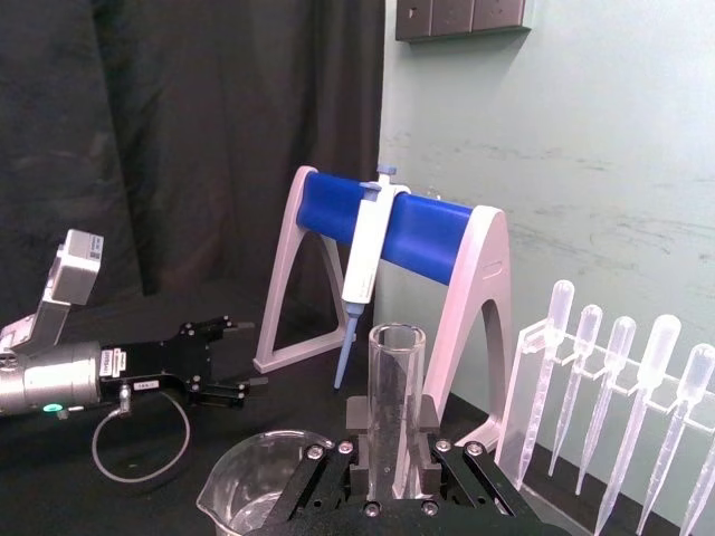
Question: Length of the straight line joining the tube at (397, 385) and the surface at (78, 478)?
Answer: 0.445 meters

Question: Please report the distance between the lens and the tube at (397, 385).
Answer: 0.136 meters

Question: I need to know: is the surface at (87, 195) nearer the camera than the surface at (234, 376) is?
Answer: no

Question: Which lies at the greater depth: the surface at (78, 478) or the surface at (560, 388)?
Answer: the surface at (560, 388)

Question: Between the surface at (110, 20) and the surface at (87, 195), what's the distance?
Answer: 0.268 meters

Question: Depth estimate for the surface at (658, 465), please.
Answer: 0.303 meters

Question: Can you estimate how far the surface at (560, 388) is from the surface at (234, 376)?
Answer: 0.571 meters

